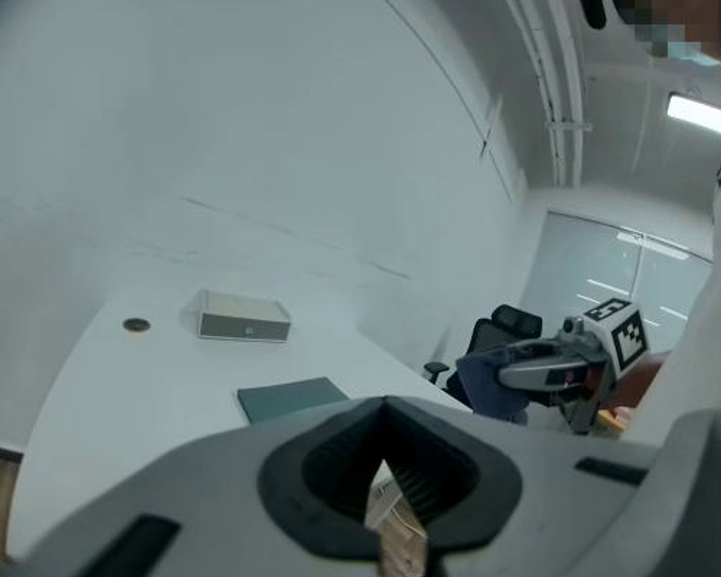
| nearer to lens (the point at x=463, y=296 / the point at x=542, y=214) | The point at x=463, y=296. |
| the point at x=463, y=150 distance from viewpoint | 1113 mm. |
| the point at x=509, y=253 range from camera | 2146 mm. |
